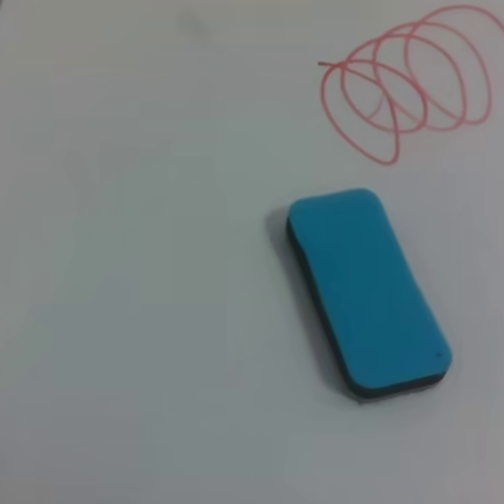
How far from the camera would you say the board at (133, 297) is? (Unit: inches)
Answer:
15.2 inches.
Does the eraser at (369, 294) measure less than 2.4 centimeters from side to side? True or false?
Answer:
False.
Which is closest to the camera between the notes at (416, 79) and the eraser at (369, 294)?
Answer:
The eraser.
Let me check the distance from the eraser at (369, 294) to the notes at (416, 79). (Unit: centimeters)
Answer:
16.0 centimeters.
